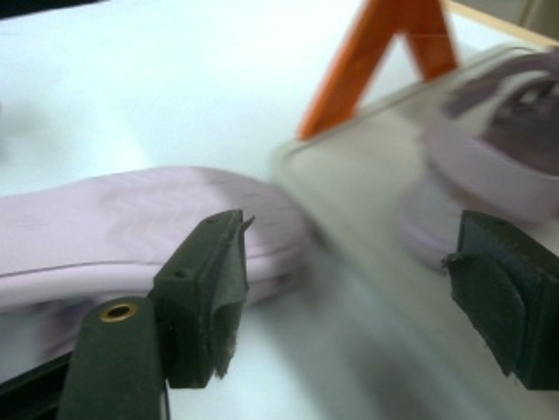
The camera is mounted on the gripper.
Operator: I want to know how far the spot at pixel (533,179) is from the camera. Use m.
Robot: 0.123 metres.
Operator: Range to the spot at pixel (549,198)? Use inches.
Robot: 5.0 inches.
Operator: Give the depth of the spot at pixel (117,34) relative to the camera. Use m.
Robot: 0.363 metres.
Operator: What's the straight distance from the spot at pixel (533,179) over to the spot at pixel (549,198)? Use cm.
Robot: 1.1 centimetres.
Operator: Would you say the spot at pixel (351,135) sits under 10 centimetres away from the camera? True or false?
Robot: False.
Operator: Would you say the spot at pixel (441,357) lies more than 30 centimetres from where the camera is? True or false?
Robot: False.
